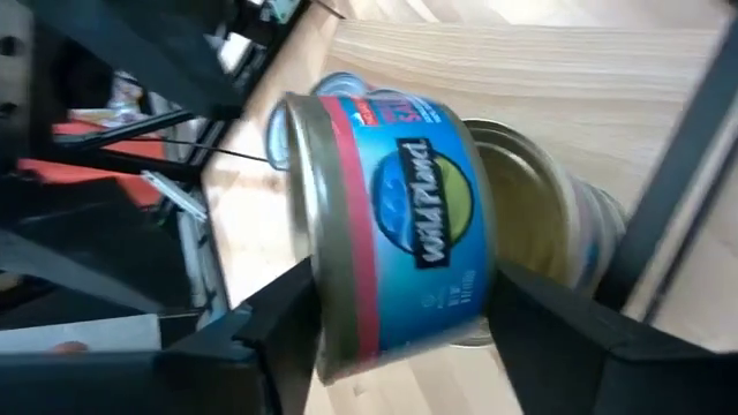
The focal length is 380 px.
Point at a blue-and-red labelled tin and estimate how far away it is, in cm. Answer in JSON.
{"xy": [393, 208], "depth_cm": 8.1}
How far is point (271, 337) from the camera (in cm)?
6.2
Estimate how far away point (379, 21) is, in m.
0.423
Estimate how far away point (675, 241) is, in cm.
23.6
